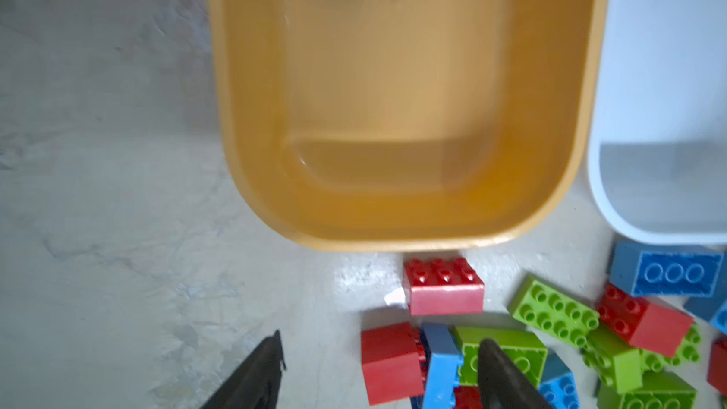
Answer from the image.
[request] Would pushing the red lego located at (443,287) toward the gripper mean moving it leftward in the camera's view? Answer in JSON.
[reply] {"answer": "yes"}
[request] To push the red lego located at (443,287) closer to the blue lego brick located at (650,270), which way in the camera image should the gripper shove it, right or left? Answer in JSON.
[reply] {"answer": "right"}
